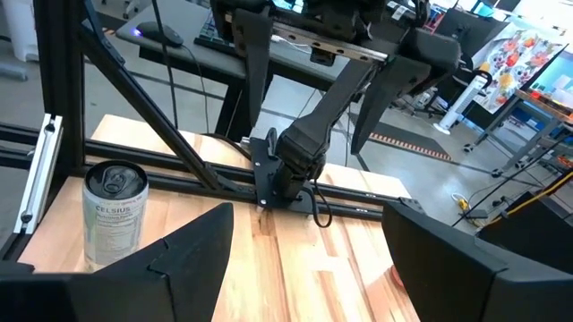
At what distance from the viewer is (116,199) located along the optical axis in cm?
26.3

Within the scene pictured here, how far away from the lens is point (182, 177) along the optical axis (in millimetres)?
503

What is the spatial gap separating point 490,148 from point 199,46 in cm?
514.0

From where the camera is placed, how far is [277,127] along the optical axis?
99.00 inches

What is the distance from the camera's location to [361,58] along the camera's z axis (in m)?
0.236

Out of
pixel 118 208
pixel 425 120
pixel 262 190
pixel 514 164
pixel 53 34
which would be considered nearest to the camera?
pixel 118 208

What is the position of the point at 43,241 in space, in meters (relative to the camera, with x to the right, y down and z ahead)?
(-0.299, 0.097, 0.356)

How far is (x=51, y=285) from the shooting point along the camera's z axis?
34mm

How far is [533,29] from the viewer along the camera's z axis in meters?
3.824

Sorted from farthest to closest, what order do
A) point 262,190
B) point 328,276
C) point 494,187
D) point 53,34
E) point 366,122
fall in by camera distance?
point 494,187
point 262,190
point 328,276
point 53,34
point 366,122

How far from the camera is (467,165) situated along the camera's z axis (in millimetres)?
3675

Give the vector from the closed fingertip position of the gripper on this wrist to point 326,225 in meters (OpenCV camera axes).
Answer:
(0.073, 0.105, 0.460)

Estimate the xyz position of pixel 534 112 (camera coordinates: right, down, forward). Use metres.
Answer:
(3.415, -0.692, 3.889)

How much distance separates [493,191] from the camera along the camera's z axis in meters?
3.176

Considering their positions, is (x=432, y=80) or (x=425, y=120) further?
(x=425, y=120)

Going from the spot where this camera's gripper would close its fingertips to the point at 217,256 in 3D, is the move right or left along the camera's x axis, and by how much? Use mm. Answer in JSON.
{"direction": "left", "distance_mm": 30}

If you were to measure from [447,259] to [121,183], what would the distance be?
286mm

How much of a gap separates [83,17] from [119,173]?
0.600ft

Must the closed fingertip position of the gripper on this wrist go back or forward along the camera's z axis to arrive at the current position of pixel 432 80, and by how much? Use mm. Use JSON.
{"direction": "forward", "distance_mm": 115}

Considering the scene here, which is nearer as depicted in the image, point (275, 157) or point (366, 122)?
point (366, 122)

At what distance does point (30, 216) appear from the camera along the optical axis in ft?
1.175

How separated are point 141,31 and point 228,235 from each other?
0.847 m

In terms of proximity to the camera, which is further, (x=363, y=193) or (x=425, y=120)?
(x=425, y=120)

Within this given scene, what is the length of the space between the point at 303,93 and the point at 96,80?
6.793 feet

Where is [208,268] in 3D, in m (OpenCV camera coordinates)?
(-0.021, 0.029, 0.079)

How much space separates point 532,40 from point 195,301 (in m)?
5.342

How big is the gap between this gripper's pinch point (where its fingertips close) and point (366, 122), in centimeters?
13.1
